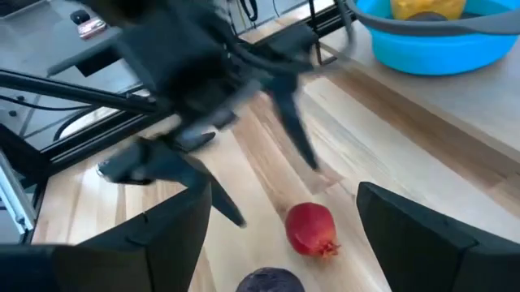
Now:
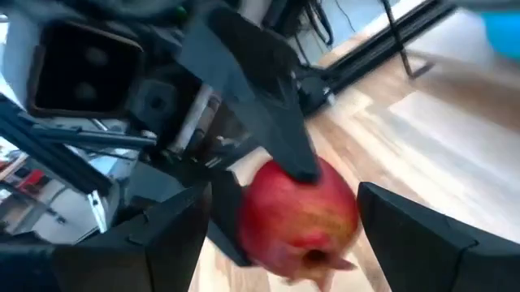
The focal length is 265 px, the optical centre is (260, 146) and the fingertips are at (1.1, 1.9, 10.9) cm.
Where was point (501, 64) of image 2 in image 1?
[378, 68]
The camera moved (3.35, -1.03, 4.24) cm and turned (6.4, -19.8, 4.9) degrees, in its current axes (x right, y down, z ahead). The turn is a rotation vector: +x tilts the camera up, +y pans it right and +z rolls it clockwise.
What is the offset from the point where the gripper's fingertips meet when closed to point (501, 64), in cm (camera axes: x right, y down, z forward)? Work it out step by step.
In image 1: (378, 68)
Lens distortion: small
Without the rotation = (378, 68) rotated by (-6.4, 19.8, -4.9) degrees = (499, 68)
Parallax in y = 68 - 64 = 4 px, too small to triangulate
Depth ~ 23.2 cm
Right of the camera ~ 21.4 cm
Down from the camera ~ -7.3 cm
From the fingertips = (right, down, depth) - fingertips = (21.4, -7.3, 23.2) - (1.1, 1.9, 10.9) = (20.3, -9.2, 12.3) cm
Between the fingers? no
